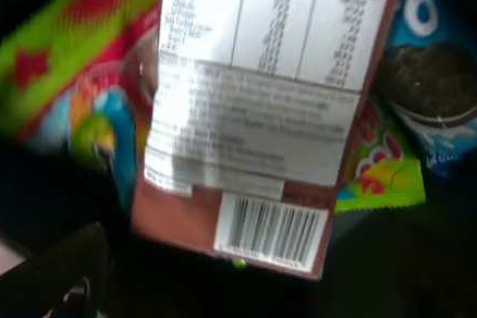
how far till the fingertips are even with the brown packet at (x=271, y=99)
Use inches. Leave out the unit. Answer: 1.2
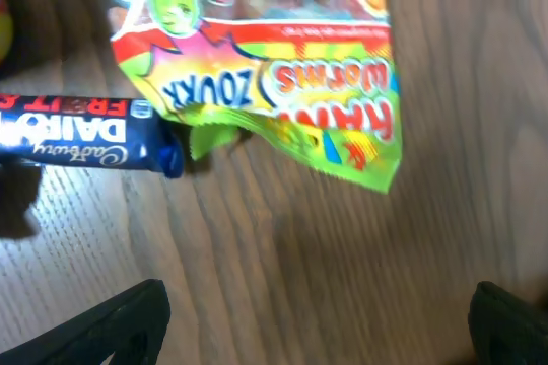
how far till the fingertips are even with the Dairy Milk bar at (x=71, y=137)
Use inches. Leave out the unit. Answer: 2.2
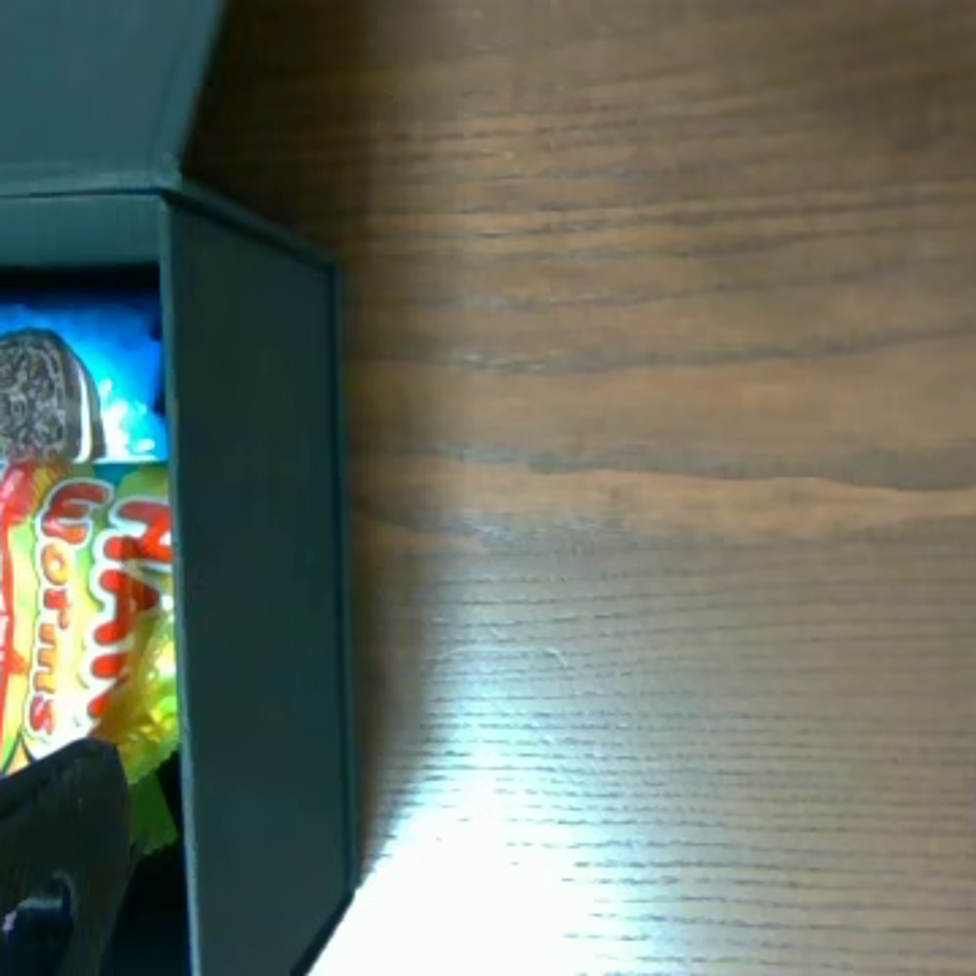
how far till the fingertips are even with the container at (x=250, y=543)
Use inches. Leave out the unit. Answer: 3.8
